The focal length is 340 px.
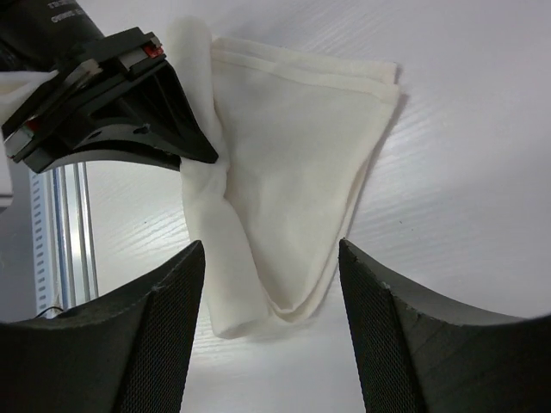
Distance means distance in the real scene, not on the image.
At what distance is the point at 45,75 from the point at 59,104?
0.55 inches

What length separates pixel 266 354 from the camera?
0.788ft

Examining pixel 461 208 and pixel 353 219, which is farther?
pixel 353 219

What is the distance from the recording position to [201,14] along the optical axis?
0.31 meters

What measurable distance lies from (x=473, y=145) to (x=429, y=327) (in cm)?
15.0

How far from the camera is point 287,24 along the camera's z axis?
0.25 metres

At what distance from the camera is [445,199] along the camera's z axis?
0.19 meters

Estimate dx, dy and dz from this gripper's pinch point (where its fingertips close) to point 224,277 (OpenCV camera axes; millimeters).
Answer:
(-33, 28, 85)

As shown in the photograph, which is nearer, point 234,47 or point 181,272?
point 181,272

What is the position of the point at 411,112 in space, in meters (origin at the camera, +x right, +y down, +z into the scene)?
(0.082, -0.057, 0.200)

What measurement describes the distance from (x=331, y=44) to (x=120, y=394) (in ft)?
0.77

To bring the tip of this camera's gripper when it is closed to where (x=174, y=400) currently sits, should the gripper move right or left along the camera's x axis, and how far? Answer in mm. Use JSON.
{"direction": "left", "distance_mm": 30}

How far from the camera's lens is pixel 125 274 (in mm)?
336

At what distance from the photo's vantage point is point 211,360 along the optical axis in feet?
0.88

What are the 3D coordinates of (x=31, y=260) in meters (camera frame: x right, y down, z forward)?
(-0.320, 0.070, 0.439)

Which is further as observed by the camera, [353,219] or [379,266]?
[353,219]

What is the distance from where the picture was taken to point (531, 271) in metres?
0.16

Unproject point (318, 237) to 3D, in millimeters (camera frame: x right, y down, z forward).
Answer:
(30, 20, 225)

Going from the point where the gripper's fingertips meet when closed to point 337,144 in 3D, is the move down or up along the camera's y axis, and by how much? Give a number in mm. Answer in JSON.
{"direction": "up", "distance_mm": 63}

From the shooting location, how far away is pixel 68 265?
39.1 cm

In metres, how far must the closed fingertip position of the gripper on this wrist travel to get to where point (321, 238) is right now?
0.08

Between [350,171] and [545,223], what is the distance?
104mm

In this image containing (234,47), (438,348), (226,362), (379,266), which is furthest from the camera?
(234,47)

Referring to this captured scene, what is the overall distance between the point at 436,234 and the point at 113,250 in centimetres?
30.8

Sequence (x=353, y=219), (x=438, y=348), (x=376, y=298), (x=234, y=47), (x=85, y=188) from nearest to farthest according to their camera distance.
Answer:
(x=438, y=348) < (x=376, y=298) < (x=353, y=219) < (x=234, y=47) < (x=85, y=188)

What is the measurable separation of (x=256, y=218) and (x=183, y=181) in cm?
6.2

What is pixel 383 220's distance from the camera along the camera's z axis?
20.4 centimetres
